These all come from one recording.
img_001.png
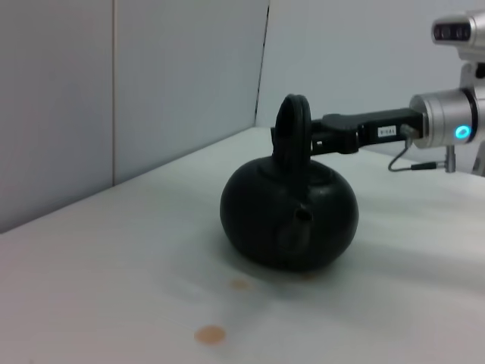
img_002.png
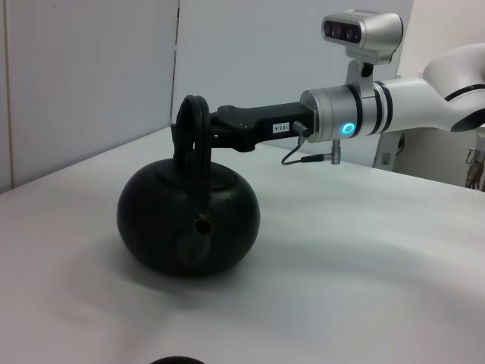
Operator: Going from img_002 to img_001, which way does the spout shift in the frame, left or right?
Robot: Right
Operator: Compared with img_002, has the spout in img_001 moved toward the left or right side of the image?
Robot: Right
